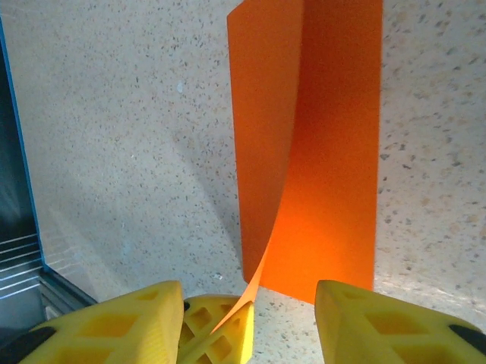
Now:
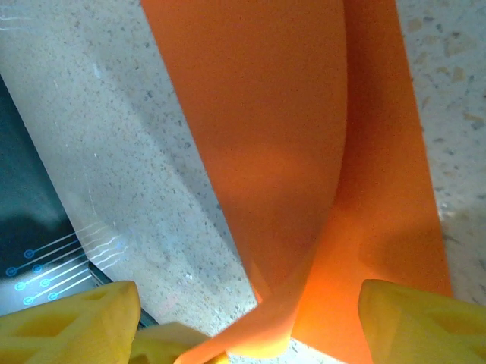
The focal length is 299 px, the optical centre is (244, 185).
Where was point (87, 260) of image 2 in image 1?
[42, 266]
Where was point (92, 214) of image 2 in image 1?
[88, 213]
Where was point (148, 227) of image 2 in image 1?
[180, 228]
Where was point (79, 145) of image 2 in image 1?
[110, 144]
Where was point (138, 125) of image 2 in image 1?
[215, 137]
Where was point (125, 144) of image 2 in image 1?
[188, 150]
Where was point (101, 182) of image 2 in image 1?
[126, 182]
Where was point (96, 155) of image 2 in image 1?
[133, 155]
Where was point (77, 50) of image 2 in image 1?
[161, 64]
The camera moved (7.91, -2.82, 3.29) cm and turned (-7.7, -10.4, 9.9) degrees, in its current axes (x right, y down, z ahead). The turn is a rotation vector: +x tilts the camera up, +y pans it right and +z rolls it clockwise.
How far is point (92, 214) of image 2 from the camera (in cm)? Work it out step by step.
In image 1: (88, 213)
Lens distortion: small
Corrected for the turn = (88, 213) rotated by (7.7, 10.4, -9.9) degrees = (156, 192)
Disparity in x = 156 − 92 = 64 px
Pixels from centre = 156 − 244 = -88 px
Depth = (focal length × move right − pixels from centre × move ahead) ÷ disparity = (299 × 7.91 − (-88) × 3.29) ÷ 64 = (2365.09 − (-289.52)) ÷ 64 = 2654.61 ÷ 64 = 41.5 cm
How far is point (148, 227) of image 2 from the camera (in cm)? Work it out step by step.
In image 1: (180, 228)
Lens distortion: small
Corrected for the turn = (180, 228) rotated by (7.7, 10.4, -9.9) degrees = (240, 193)
Disparity in x = 240 − 148 = 92 px
Pixels from centre = 240 − 244 = -4 px
Depth = (focal length × move right − pixels from centre × move ahead) ÷ disparity = (299 × 7.91 − (-4) × 3.29) ÷ 92 = (2365.09 − (-13.16)) ÷ 92 = 2378.25 ÷ 92 = 25.9 cm
